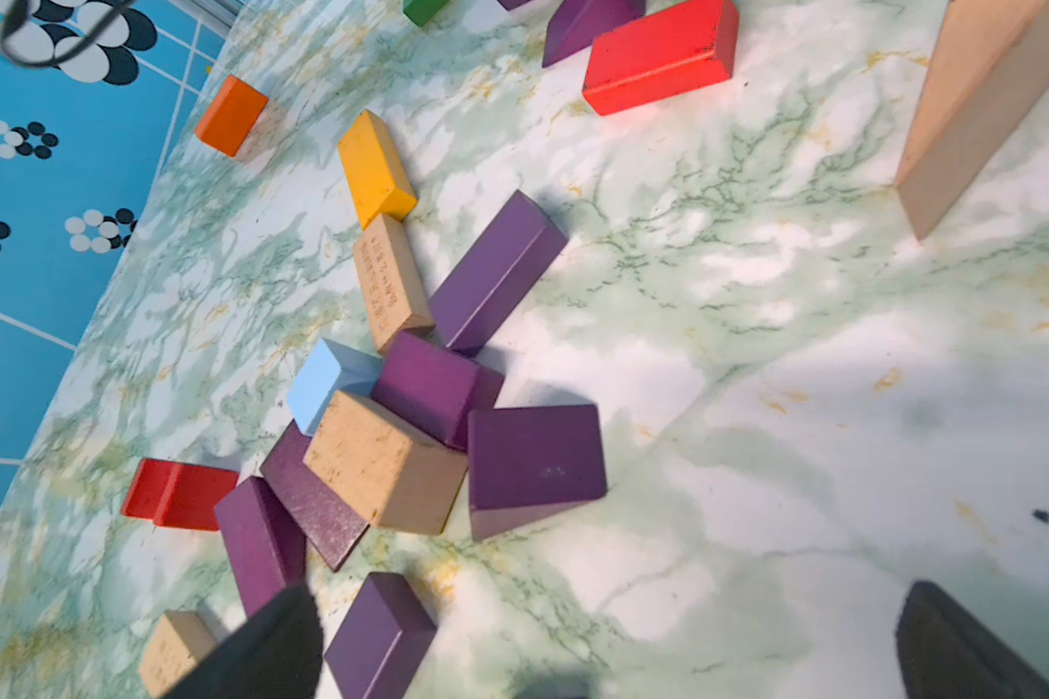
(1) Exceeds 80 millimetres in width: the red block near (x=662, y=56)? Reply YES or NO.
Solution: NO
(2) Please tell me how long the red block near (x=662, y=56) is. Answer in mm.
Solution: Best guess, 61 millimetres.
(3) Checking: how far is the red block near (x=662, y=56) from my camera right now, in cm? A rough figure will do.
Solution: I'd say 22 centimetres.
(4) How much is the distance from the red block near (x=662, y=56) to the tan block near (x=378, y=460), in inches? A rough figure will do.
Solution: I'd say 7 inches.
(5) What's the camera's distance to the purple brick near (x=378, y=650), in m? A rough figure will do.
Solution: The camera is 0.19 metres from the purple brick near (x=378, y=650).
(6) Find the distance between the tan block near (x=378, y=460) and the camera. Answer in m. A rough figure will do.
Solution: About 0.21 metres from the camera.
